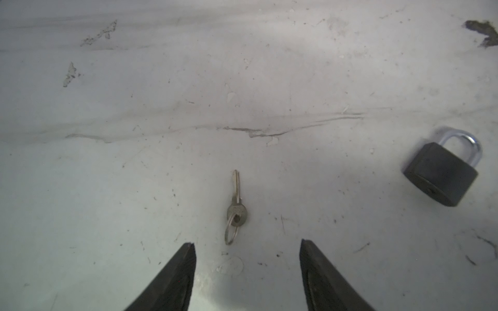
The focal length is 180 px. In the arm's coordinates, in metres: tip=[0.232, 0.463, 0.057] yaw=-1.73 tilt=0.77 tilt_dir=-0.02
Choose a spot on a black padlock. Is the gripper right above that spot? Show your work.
Black padlock: pixel (441, 172)
Going straight down, the gripper lands at: (250, 237)
Gap right in the picture ≈ 0.131 m
Gap up in the picture ≈ 0.040 m
Picture right, in the arm's axes = (cos(yaw), sin(yaw)) = (cos(-1.73), sin(-1.73)) = (-0.159, -0.987)
Picture up, in the arm's axes = (-sin(yaw), cos(yaw)) = (0.987, -0.159)
Move = gap right · picture right + gap up · picture up = 0.131 · (-0.159, -0.987) + 0.040 · (0.987, -0.159) = (0.019, -0.136) m
Goal = tip + move = (0.232, 0.463) + (0.019, -0.136) = (0.251, 0.327) m
Distance to move = √(0.019² + (-0.136)²) = 0.137 m
Lined up (within 0.02 m)? 0.137 ≥ 0.02, so no
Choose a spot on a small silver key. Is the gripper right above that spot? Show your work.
Small silver key: pixel (236, 207)
Going straight down, the gripper lands at: (250, 237)
Gap right in the picture ≈ -0.010 m
Gap up in the picture ≈ 0.021 m
Picture right, in the arm's axes = (cos(yaw), sin(yaw)) = (cos(-1.73), sin(-1.73)) = (-0.159, -0.987)
Picture up, in the arm's axes = (-sin(yaw), cos(yaw)) = (0.987, -0.159)
Move = gap right · picture right + gap up · picture up = -0.010 · (-0.159, -0.987) + 0.021 · (0.987, -0.159) = (0.022, 0.007) m
Goal = tip + move = (0.232, 0.463) + (0.022, 0.007) = (0.254, 0.470) m
Distance to move = √(0.022² + 0.007²) = 0.023 m
Lined up (within 0.02 m)? 0.023 ≥ 0.02, so no
